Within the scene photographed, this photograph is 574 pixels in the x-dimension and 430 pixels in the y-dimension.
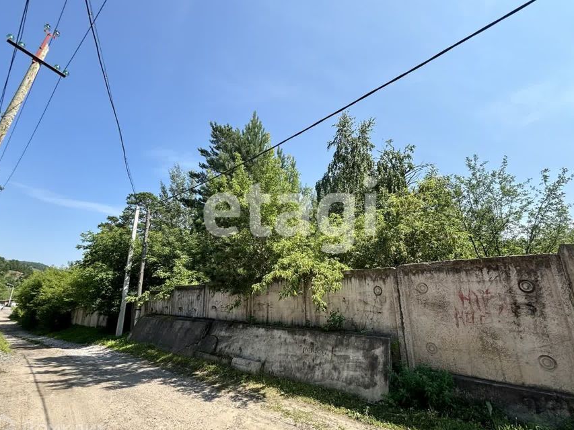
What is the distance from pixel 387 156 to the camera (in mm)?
15104

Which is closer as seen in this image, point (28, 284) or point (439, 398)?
point (439, 398)

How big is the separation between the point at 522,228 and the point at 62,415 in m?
13.3

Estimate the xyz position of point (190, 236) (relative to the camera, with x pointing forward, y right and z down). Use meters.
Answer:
(12.97, -4.73, 1.03)

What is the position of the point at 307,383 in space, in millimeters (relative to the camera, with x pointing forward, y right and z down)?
(5416, 432, 3466)

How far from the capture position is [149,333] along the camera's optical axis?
35.5 ft

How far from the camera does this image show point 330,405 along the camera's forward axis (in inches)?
178

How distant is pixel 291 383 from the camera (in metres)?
5.55

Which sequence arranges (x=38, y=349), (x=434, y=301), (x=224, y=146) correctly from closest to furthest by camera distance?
(x=434, y=301)
(x=38, y=349)
(x=224, y=146)

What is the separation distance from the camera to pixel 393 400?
14.0ft

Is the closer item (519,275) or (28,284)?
(519,275)

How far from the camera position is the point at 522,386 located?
12.5 ft

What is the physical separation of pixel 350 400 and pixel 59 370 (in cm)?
790

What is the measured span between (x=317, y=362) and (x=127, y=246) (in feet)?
39.0

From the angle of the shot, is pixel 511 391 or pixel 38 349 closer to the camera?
pixel 511 391

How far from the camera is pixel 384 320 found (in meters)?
5.33

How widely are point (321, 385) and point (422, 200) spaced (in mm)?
5864

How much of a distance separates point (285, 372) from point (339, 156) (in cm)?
1257

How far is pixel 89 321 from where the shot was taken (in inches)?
705

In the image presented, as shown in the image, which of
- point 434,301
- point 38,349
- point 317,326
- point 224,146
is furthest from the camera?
point 224,146

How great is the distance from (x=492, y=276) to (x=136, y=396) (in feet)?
22.7

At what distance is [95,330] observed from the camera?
15191 mm

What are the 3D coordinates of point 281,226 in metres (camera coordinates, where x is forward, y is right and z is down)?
(6.97, -0.14, 0.29)
